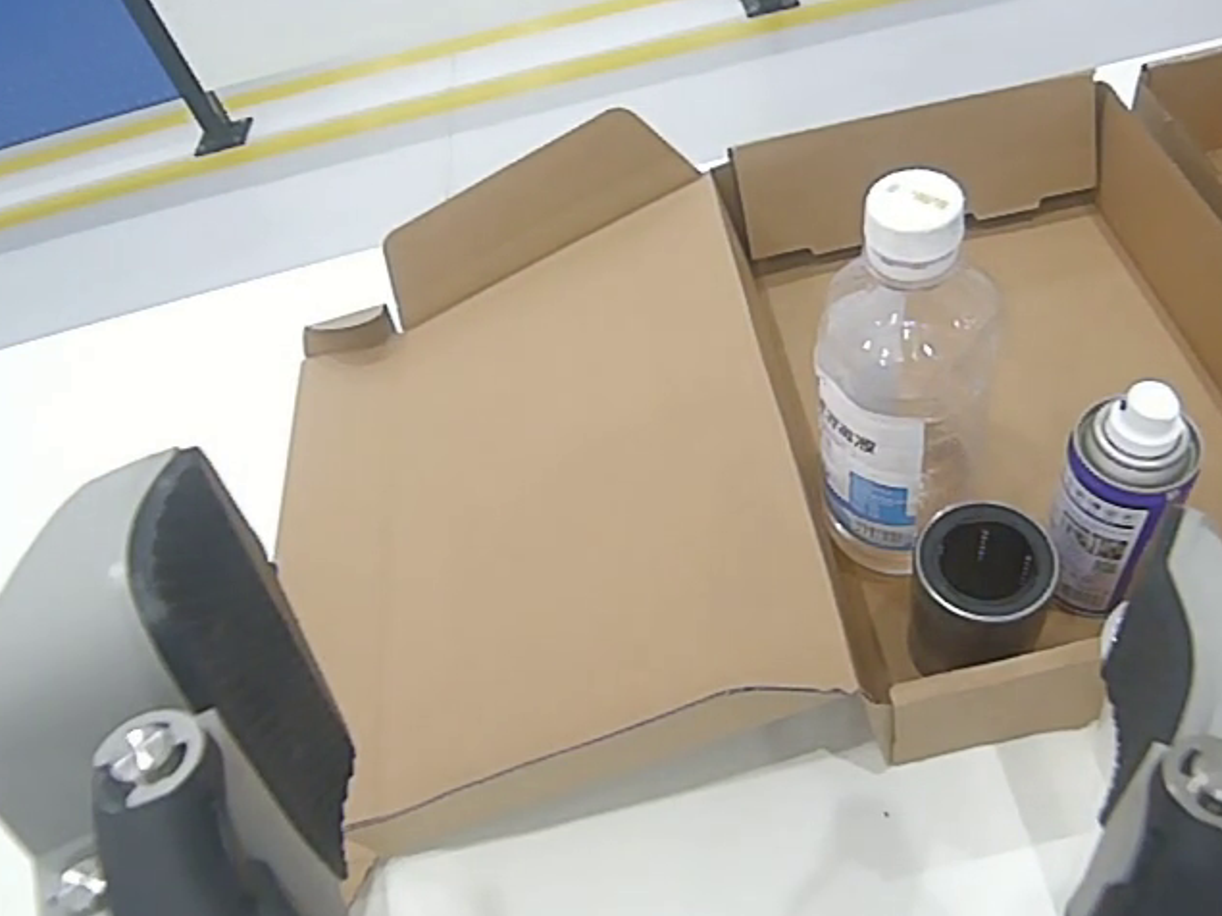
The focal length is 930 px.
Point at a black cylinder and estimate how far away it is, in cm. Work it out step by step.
Position in the image: (980, 553)
Opposite edges: (978, 660), (989, 503)
Size in pixels = √((989 − 978)² + (660 − 503)²) = 157 px
Physical size ≈ 5.7 cm
Distance = focal length × physical size / size in pixels = 930 × 5.7 / 157 = 33.8 cm
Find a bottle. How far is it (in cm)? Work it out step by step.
Position in the image: (911, 328)
Opposite edges: (814, 355), (990, 386)
Size in pixels = √((990 − 814)² + (386 − 355)²) = 179 px
Physical size ≈ 6.1 cm
Distance = focal length × physical size / size in pixels = 930 × 6.1 / 179 = 31.7 cm
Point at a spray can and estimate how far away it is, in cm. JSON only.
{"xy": [1134, 447], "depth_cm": 30.8}
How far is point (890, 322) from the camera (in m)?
0.299
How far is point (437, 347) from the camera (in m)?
0.522
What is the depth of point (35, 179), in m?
2.403
